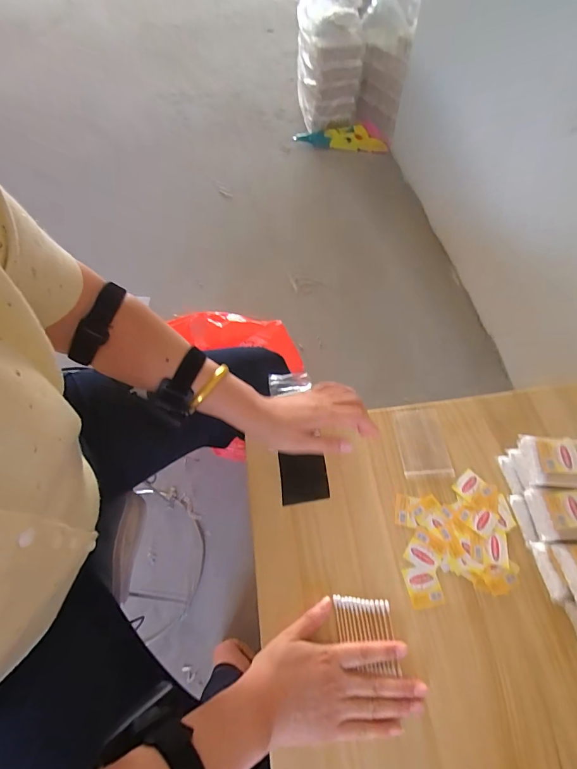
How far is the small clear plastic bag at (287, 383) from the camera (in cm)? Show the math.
Opposite edges: (268, 386), (312, 383)
Actual span ≈ 6.7 cm
Span in the image = √((312 − 268)² + (386 − 383)²) = 44 px
Focal length ≈ 380 px
Distance = focal length × actual span / span in the image = 380 × 6.7 / 44 = 57.9 cm
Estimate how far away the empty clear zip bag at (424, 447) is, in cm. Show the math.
Opposite edges: (415, 407), (432, 476)
Actual span ≈ 10.1 cm
Span in the image = √((432 − 415)² + (476 − 407)²) = 71 px
Distance = focal length × actual span / span in the image = 380 × 10.1 / 71 = 54.1 cm
